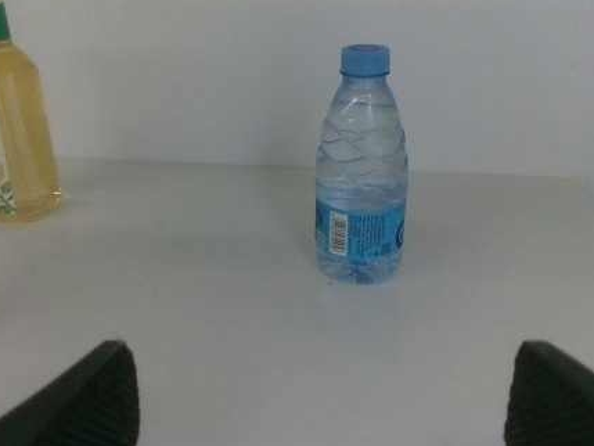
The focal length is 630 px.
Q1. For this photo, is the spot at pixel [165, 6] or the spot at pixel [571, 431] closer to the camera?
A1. It looks like the spot at pixel [571, 431] is nearer.

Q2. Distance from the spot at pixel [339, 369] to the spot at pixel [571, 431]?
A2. I'd say 28 cm.

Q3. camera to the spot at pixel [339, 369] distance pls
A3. Approximately 37 cm.

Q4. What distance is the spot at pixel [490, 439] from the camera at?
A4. Its depth is about 32 cm.

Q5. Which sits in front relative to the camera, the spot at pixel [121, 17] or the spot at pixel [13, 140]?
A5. Should be the spot at pixel [13, 140].

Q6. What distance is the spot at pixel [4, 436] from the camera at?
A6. Around 8 cm.

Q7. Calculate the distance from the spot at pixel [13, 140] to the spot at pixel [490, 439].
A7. About 42 cm, straight-line.

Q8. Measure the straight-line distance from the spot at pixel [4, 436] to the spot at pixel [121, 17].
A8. Approximately 58 cm.

